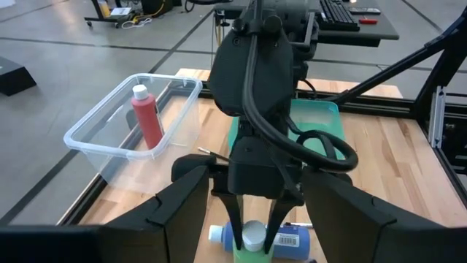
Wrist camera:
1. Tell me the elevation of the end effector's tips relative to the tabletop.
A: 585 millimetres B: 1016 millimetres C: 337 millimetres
C
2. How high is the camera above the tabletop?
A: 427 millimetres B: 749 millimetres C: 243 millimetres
A
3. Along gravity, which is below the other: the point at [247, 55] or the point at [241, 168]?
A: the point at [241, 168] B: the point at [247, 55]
A
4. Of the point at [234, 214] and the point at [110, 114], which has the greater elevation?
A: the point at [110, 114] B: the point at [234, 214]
B
